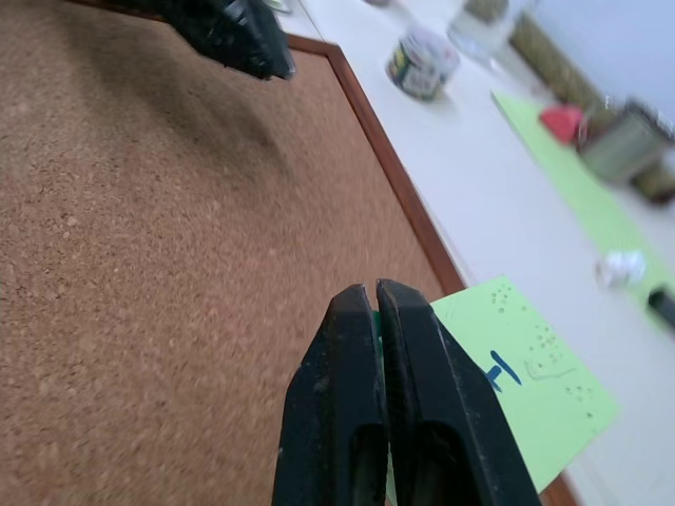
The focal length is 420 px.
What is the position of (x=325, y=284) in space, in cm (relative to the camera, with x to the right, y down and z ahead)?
(-0.4, 1.5, 20.4)

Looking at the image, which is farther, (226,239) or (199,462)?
(226,239)

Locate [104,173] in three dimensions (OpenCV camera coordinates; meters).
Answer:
(-0.101, -0.036, 0.183)

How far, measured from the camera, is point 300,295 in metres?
0.194

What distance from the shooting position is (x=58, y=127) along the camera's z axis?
0.185 meters

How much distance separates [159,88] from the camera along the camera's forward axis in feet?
0.749

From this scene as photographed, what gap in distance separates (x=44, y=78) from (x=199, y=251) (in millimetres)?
116

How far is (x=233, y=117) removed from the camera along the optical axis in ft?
0.793

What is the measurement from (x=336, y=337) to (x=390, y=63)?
36.7cm

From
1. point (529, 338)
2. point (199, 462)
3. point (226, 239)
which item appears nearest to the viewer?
point (529, 338)

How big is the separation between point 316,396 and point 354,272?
0.501ft

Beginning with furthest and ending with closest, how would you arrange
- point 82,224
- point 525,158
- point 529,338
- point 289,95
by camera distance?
point 525,158
point 289,95
point 82,224
point 529,338

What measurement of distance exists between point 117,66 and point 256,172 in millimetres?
95

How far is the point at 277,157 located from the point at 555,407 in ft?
0.611

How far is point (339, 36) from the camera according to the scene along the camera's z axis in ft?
1.264

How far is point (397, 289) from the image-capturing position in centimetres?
9.8

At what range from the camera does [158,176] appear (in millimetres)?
195

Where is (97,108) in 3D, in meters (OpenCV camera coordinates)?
(-0.116, -0.071, 0.202)

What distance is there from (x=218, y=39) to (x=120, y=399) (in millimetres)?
143

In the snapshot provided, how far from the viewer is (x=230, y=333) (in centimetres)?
16.9

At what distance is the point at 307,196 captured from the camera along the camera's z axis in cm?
23.2

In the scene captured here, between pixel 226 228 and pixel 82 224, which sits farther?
pixel 226 228
